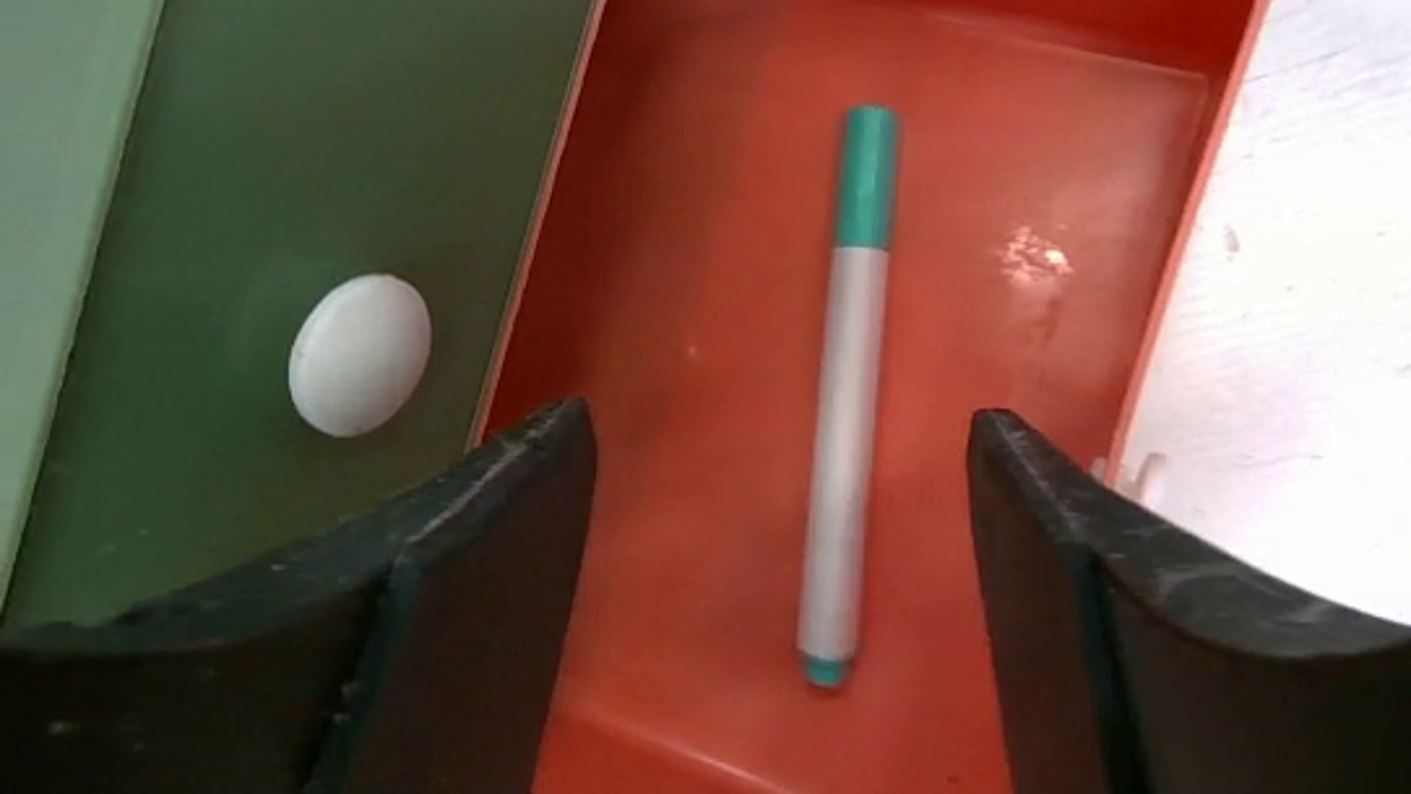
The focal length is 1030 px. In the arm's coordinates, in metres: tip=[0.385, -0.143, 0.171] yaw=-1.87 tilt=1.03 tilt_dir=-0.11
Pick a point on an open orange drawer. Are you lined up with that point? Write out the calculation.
Open orange drawer: pixel (691, 173)
Where the gripper would land, going straight down: (892, 430)
Gap right in the image ~ -0.046 m
Gap up in the image ~ 0.058 m
Image right, in the arm's axes = (cos(yaw), sin(yaw)) = (cos(-1.87), sin(-1.87)) = (-0.295, -0.956)
Image up, in the arm's axes = (-sin(yaw), cos(yaw)) = (0.956, -0.295)
Move = gap right * image right + gap up * image up = -0.046 * (-0.295, -0.956) + 0.058 * (0.956, -0.295) = (0.069, 0.027) m
Goal = tip + move = (0.385, -0.143) + (0.069, 0.027) = (0.454, -0.116) m
Length of the move = sqrt(0.069**2 + 0.027**2) = 0.074 m
Lined up (within 0.02 m)? 0.074 >= 0.02, so no
